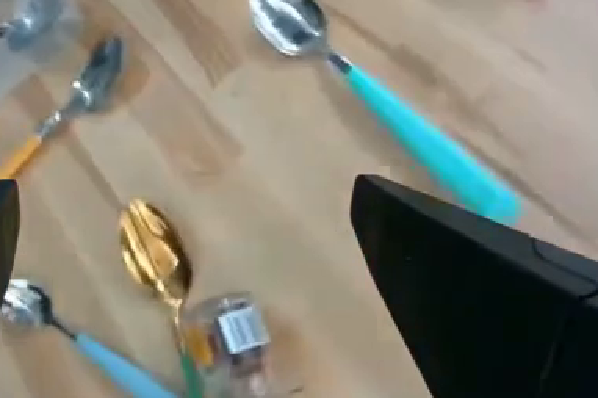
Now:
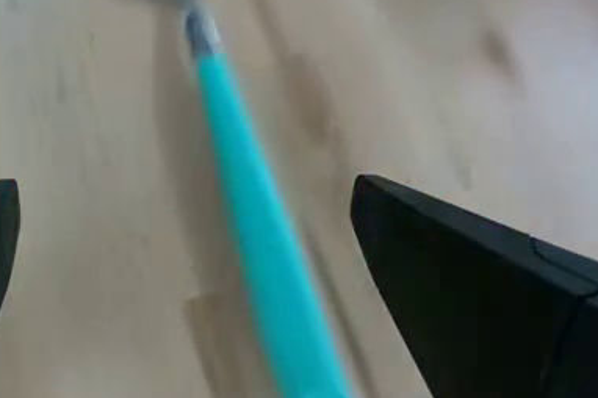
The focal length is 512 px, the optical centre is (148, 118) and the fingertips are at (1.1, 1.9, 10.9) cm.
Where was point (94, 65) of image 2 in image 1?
[292, 104]
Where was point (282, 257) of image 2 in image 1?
[443, 147]
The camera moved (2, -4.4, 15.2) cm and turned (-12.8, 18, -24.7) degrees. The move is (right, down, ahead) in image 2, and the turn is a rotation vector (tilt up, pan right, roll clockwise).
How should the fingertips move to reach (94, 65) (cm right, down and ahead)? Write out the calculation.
In image 1: (292, 104)
Lens distortion: small
Corrected for the turn = (292, 104) rotated by (12.8, -18, 24.7) degrees = (150, 20)
Disparity in x = 150 − 94 = 56 px
Pixels from centre = 150 − 148 = 2 px
Depth = (focal length × move right − pixels from centre × move ahead) ÷ disparity = (512 × 2 − 2 × 15.2) ÷ 56 = (1024 − 30.4) ÷ 56 = 993.6 ÷ 56 = 17.7 cm
Right of the camera = (x − centre x) × depth ÷ focal length = (94 − 148) × 17.7 ÷ 512 = -1.9 cm
Down from the camera = (y − centre y) × depth ÷ focal length = (65 − 118) × 17.7 ÷ 512 = -1.8 cm
Offset = (right, down, depth) − fingertips = (-1.9, -1.8, 17.7) − (1.1, 1.9, 10.9) = (-3.0, -3.7, 6.8) cm
Would closing now pinch that exact spot? no
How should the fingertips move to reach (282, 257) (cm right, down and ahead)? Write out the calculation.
In image 1: (443, 147)
Lens distortion: small
Corrected for the turn = (443, 147) rotated by (12.8, -18, 24.7) degrees = (248, 113)
Disparity in y = 113 − 257 = -144 px
Pixels from centre = 113 − 118 = -5 px
Depth = (focal length × move down − pixels from centre × move ahead) ÷ disparity = (512 × (-4.4) − (-5) × 15.2) ÷ (-144) = (-2252.8 − (-76)) ÷ (-144) = -2176.8 ÷ (-144) = 15.1 cm
Right of the camera = (x − centre x) × depth ÷ focal length = (282 − 148) × 15.1 ÷ 512 = 4.0 cm
Down from the camera = (y − centre y) × depth ÷ focal length = (257 − 118) × 15.1 ÷ 512 = 4.1 cm
Offset = (right, down, depth) − fingertips = (4.0, 4.1, 15.1) − (1.1, 1.9, 10.9) = (2.9, 2.2, 4.2) cm
Would closing now pinch that exact spot? no
